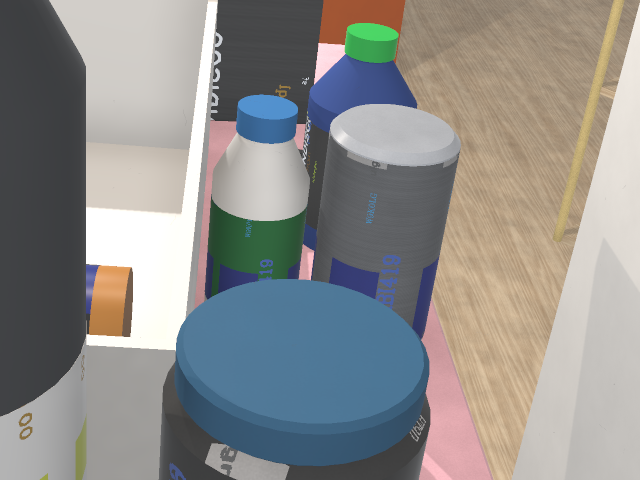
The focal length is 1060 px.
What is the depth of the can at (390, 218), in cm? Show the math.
Physical size: about 6.5 cm
Opposite edges: (320, 204), (444, 229)
Size in the image = sqrt((444 - 320)^2 + (229 - 204)^2) = 126 px
Distance from the camera = focal length * physical size / size in the image = 1060 * 6.5 / 126 = 54.7 cm
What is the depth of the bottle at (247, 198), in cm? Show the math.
Physical size: about 4.9 cm
Opposite edges: (211, 196), (307, 203)
Size in the image = sqrt((307 - 211)^2 + (203 - 196)^2) = 96 px
Distance from the camera = focal length * physical size / size in the image = 1060 * 4.9 / 96 = 54.1 cm
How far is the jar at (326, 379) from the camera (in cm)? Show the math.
Physical size: about 7.8 cm
Opposite edges: (166, 379), (427, 379)
Size in the image = 427 - 166 = 261 px
Distance from the camera = focal length * physical size / size in the image = 1060 * 7.8 / 261 = 31.7 cm
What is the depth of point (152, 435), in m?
0.373
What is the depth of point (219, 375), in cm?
29.3
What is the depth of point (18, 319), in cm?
25.6
